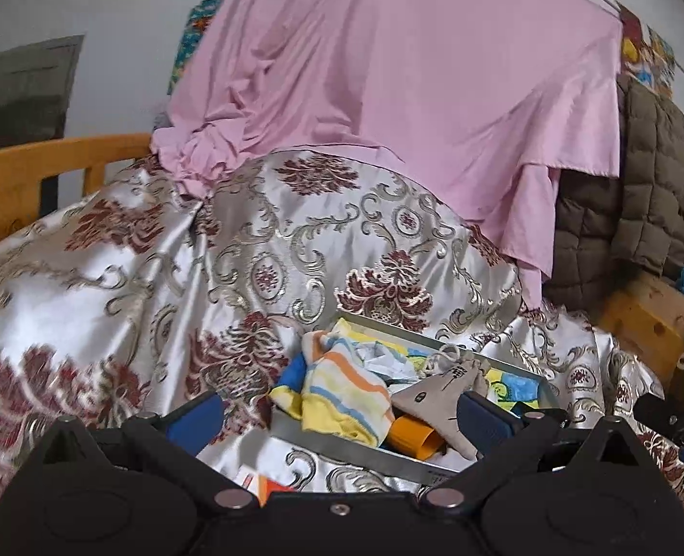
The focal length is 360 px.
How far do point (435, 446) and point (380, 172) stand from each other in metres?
0.58

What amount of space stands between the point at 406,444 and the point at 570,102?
2.974 ft

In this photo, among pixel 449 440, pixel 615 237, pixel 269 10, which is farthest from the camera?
pixel 269 10

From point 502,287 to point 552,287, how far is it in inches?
7.97

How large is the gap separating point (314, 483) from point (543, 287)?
72.5 cm

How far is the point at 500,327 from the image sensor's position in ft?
2.06

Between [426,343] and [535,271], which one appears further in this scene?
[535,271]

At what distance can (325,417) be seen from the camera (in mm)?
312

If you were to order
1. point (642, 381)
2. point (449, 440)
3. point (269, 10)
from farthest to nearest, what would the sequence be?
point (269, 10)
point (642, 381)
point (449, 440)

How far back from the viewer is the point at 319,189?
67.1 centimetres

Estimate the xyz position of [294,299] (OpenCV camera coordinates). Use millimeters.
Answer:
(-71, 33, 537)

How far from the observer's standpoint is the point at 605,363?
513mm

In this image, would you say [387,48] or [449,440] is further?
[387,48]

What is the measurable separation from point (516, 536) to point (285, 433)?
0.31 m

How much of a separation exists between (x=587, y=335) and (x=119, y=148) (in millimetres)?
1014

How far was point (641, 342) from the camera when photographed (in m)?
0.55

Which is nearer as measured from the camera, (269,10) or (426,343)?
(426,343)

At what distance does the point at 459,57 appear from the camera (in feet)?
3.02

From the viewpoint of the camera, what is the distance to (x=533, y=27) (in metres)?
0.85

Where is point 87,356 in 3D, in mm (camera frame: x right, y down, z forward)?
(-206, 59, 235)

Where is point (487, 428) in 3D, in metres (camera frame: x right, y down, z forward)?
(0.049, 0.049, 0.105)

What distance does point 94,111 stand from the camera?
102.8 cm

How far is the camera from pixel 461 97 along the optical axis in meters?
0.96
